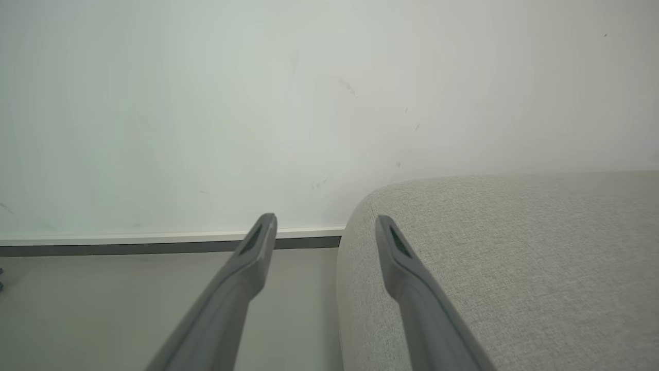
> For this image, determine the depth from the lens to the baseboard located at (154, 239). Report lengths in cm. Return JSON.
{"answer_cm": 67.2}
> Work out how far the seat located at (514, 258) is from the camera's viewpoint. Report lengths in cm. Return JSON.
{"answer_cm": 21.4}
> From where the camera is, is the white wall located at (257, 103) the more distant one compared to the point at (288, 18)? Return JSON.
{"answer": true}
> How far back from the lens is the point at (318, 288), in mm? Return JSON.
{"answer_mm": 623}
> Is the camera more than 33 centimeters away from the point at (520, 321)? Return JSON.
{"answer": false}
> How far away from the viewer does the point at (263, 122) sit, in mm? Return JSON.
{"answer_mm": 537}
